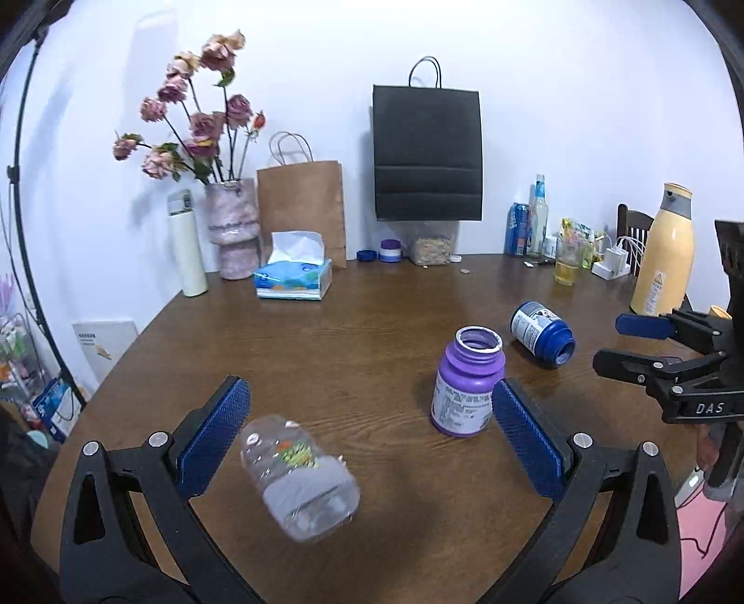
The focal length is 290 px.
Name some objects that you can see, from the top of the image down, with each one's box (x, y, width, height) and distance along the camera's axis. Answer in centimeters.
- black paper bag: [372, 57, 111, 164]; 56.6 cm
- brown paper bag: [257, 132, 89, 136]; 64.5 cm
- clear glass bottle: [527, 174, 21, 82]; 76.1 cm
- marbled flower vase: [206, 178, 55, 102]; 58.9 cm
- white water bottle: [168, 190, 40, 107]; 49.7 cm
- blue drink can: [504, 203, 25, 53]; 77.1 cm
- drinking glass: [554, 225, 33, 60]; 58.4 cm
- blue tissue box: [254, 259, 78, 41]; 52.1 cm
- blue bottle: [511, 301, 65, 67]; 31.7 cm
- purple bottle: [431, 326, 75, 111]; 22.2 cm
- clear plastic jar: [239, 415, 121, 127]; 14.4 cm

